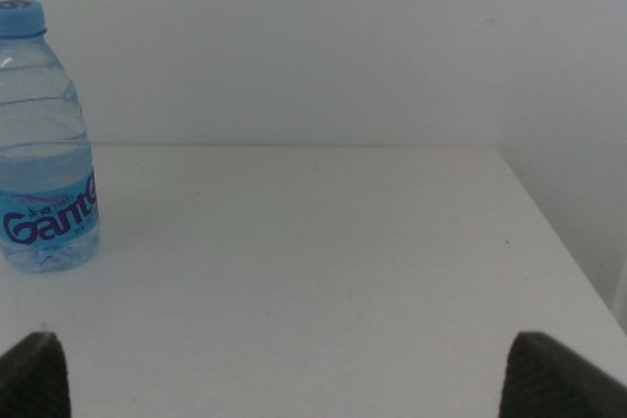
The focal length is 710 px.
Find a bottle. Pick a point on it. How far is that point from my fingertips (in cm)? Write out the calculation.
Where the fingertips would meet: pixel (281, 391), depth ~ 11.9 cm
Bottle: pixel (33, 132), depth ~ 41.9 cm
Ahead = object depth - fingertip depth = 41.9 - 11.9 = 30.0 cm
Right of the fingertips ~ -12.8 cm
Down from the fingertips ~ -7.2 cm
Distance = sqrt(ahead**2 + right**2 + down**2) = sqrt(30.0**2 + (-12.8)**2 + (-7.2)**2) = 33.4 cm
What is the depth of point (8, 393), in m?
0.09
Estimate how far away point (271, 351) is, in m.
0.39
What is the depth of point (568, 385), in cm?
9.7
